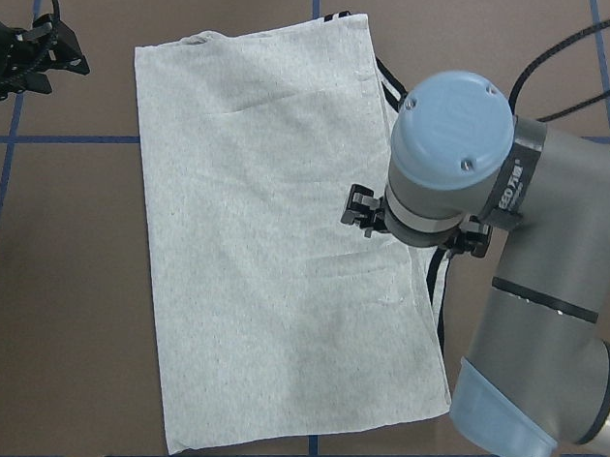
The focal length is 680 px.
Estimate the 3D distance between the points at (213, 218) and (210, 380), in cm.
20.2
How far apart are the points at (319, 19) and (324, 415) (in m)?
0.529
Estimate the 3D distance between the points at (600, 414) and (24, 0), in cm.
92.7
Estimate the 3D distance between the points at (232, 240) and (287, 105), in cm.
19.9
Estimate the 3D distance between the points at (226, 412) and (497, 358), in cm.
40.4
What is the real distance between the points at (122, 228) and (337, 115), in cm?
31.4
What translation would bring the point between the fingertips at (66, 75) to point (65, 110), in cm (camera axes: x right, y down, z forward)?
-6.6, 1.2, 16.4
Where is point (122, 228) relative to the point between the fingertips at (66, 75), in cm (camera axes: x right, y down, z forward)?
2.7, 17.0, 11.1
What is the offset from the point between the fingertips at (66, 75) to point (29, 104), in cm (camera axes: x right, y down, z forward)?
-11.6, 0.3, 16.9
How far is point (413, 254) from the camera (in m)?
0.830
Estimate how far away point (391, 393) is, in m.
0.760
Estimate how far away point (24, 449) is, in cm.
76.0
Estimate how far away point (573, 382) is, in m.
0.446
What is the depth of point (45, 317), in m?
0.813
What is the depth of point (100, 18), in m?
0.965
